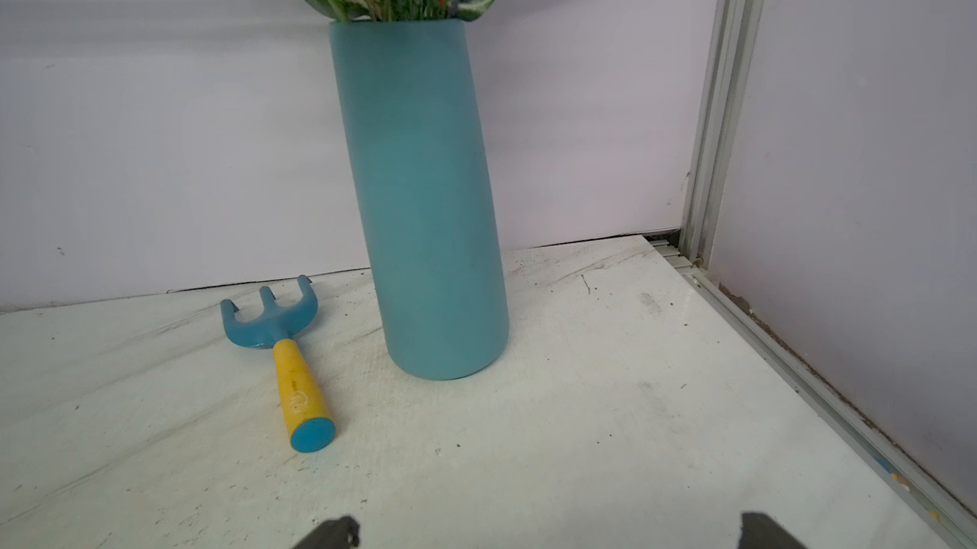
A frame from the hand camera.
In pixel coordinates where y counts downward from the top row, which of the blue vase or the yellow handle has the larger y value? the yellow handle
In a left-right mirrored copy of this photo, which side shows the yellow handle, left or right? right
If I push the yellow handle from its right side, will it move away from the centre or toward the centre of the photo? away from the centre
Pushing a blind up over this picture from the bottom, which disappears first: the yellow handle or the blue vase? the yellow handle
